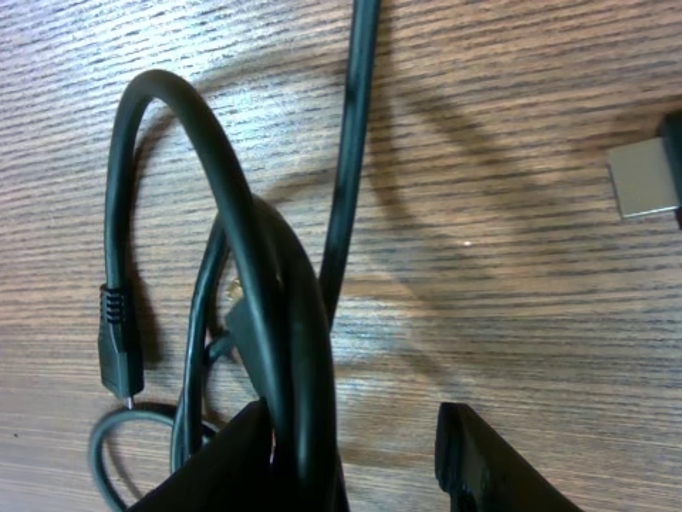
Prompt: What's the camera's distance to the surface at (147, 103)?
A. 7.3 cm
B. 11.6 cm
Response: B.

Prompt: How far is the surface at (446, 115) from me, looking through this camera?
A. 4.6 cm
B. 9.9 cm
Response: B.

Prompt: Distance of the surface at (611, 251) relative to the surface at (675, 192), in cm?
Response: 1.8 cm

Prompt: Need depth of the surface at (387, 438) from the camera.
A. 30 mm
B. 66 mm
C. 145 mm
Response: C.

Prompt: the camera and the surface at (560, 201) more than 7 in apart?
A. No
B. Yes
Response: A.

